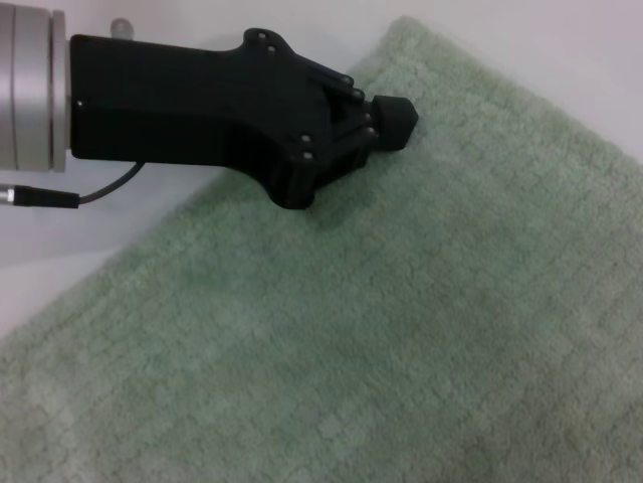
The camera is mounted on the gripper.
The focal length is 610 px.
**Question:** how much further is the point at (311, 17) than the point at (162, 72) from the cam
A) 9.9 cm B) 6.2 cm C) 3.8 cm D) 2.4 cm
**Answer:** A)

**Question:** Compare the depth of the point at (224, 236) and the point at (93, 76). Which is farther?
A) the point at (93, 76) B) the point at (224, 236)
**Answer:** B)

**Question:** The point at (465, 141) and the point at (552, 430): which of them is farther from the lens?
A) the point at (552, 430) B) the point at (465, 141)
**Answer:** B)

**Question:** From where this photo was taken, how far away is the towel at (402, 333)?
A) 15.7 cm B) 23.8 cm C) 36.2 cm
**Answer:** B)

